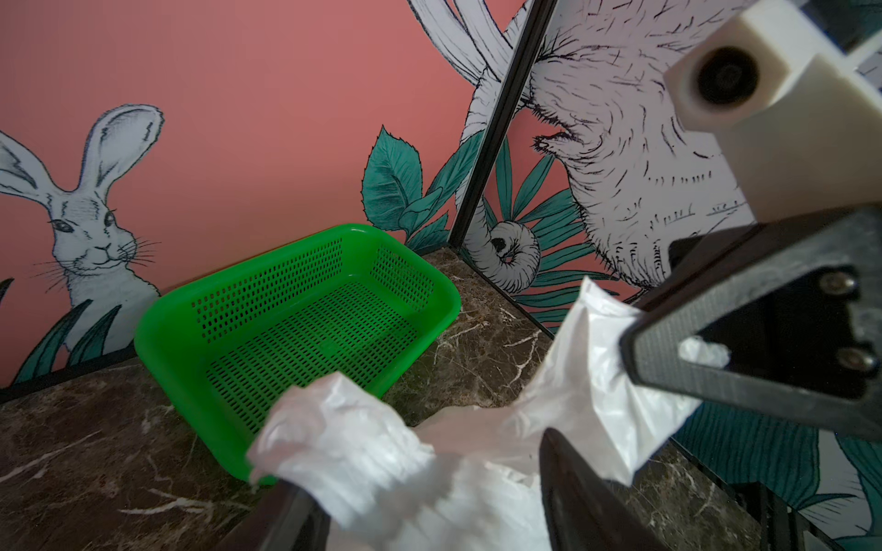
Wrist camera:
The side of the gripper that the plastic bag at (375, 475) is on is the left.
